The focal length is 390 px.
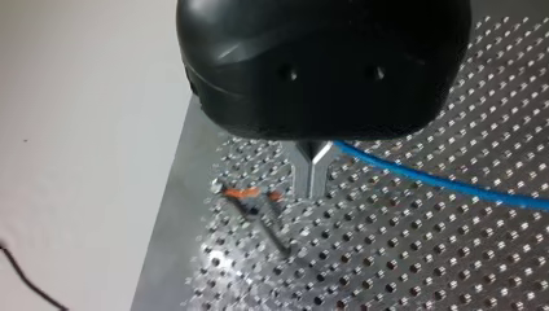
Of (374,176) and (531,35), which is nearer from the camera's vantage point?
(374,176)

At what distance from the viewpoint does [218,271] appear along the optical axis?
0.370m

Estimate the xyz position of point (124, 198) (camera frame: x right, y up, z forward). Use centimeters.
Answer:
(-16.1, -3.7, 41.6)

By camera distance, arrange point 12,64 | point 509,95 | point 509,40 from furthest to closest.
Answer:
point 12,64 → point 509,40 → point 509,95

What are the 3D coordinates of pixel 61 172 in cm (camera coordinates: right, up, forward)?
(-24.1, -1.0, 44.1)

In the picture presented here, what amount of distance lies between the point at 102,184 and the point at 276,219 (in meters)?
0.196

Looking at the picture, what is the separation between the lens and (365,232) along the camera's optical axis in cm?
36.4

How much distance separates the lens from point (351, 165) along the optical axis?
0.392 metres

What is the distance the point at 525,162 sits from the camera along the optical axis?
1.210 ft

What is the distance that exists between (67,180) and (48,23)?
25.3 cm

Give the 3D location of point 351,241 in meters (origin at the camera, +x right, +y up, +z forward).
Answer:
(0.068, -0.071, 0.363)

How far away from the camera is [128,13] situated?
530 mm

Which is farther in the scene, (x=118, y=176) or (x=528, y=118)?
(x=118, y=176)

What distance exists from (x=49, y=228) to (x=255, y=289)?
23.1 cm

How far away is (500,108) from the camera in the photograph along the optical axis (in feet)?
1.296

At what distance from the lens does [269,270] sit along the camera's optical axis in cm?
36.3

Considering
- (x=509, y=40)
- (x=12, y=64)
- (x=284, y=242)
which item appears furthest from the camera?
(x=12, y=64)

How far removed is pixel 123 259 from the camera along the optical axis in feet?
1.275

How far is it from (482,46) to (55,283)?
0.506m

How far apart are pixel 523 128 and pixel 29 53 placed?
23.59 inches

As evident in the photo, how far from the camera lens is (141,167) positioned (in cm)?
42.9

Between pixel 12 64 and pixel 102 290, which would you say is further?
pixel 12 64

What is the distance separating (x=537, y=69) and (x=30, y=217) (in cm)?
55.6
